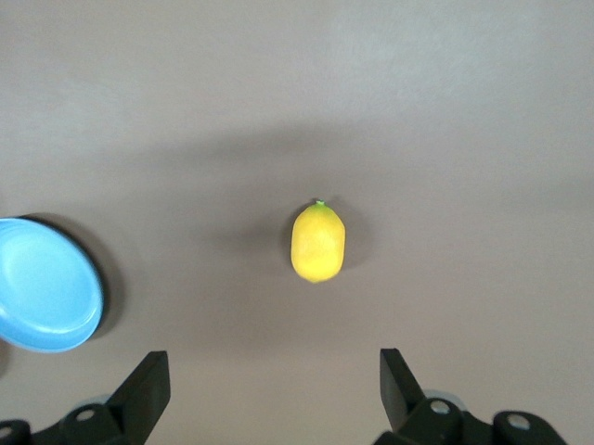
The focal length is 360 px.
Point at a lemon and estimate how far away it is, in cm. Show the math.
Pixel: (318, 229)
Edge pixels: (318, 200), (318, 282)
Size in the image = 282 - 200 = 82 px
Actual size ≈ 9.1 cm
Depth = focal length * actual size / size in the image = 360 * 9.1 / 82 = 40.0 cm
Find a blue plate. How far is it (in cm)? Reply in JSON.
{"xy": [50, 282], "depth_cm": 48.8}
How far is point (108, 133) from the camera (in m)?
0.421
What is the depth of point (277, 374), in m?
0.508
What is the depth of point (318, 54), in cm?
36.9
